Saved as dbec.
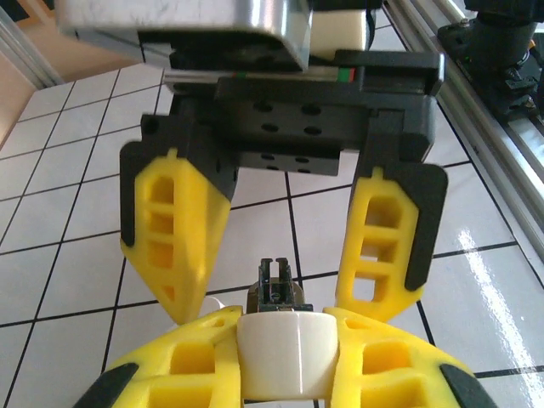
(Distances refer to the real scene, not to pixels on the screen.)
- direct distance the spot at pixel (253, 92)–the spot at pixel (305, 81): 1.7 centimeters
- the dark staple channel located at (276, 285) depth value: 8.5 centimeters
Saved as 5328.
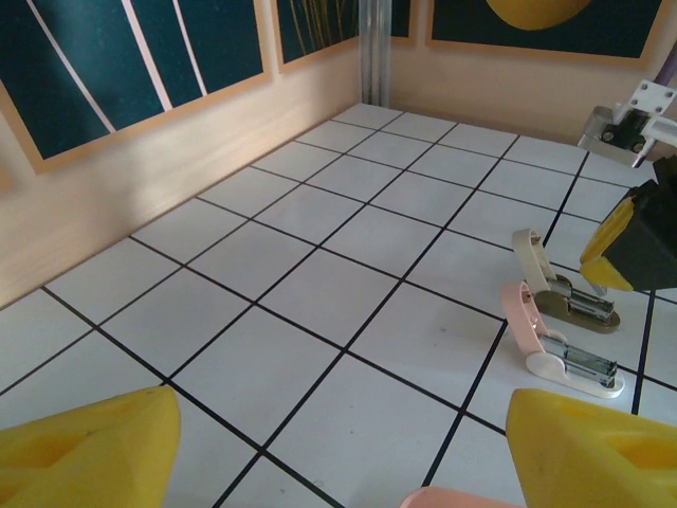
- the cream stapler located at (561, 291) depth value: 35.0 centimeters
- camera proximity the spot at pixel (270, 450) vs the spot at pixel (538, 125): The spot at pixel (270, 450)
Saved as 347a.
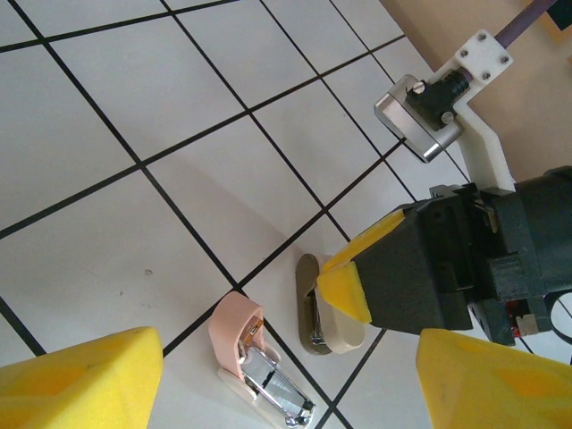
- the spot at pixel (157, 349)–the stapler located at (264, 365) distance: 11.8 centimeters
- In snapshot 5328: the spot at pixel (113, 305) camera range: 39.2 centimeters
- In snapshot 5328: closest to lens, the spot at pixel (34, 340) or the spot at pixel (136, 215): The spot at pixel (34, 340)
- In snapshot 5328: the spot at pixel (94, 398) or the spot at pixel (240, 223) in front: The spot at pixel (94, 398)
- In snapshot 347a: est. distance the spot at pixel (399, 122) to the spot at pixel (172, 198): 14.4 centimeters
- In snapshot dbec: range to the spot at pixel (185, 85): 12.5 centimeters
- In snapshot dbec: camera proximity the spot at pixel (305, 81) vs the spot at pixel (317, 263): The spot at pixel (305, 81)
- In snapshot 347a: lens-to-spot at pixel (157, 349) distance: 9.2 centimeters
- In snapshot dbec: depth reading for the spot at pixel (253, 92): 11.1 centimeters
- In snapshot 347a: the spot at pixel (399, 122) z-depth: 17.4 centimeters
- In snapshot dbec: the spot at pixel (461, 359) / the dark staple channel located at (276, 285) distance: 25.0 centimeters
